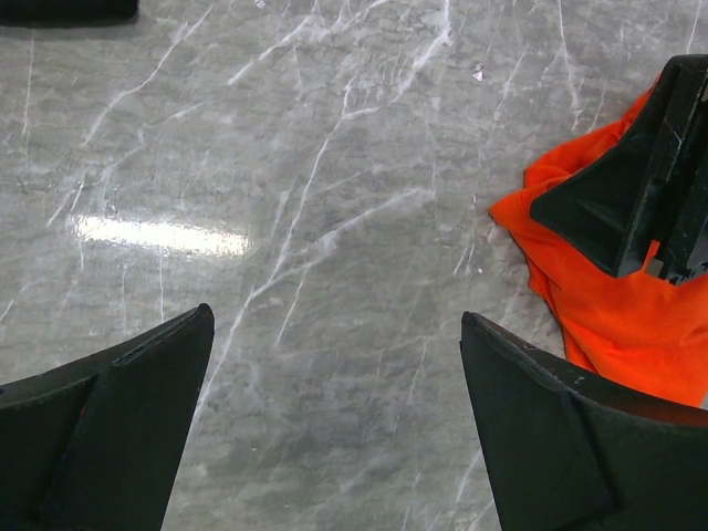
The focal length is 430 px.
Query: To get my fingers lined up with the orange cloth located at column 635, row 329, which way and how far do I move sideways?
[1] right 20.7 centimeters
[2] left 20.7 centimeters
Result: [1] right 20.7 centimeters
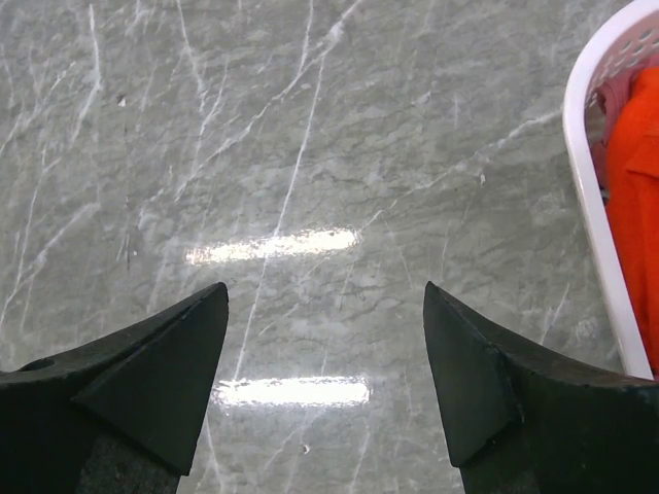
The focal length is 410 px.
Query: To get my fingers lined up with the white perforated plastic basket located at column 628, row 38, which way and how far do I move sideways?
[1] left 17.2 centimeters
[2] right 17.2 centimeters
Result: [2] right 17.2 centimeters
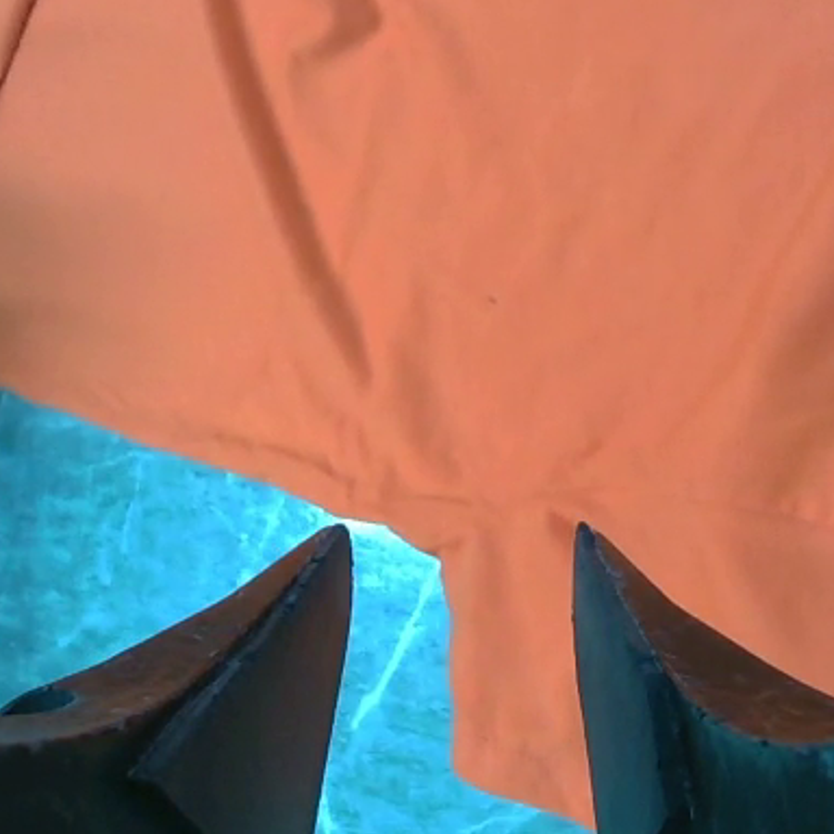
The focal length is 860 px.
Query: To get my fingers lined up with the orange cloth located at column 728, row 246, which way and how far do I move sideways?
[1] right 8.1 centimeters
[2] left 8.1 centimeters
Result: [1] right 8.1 centimeters
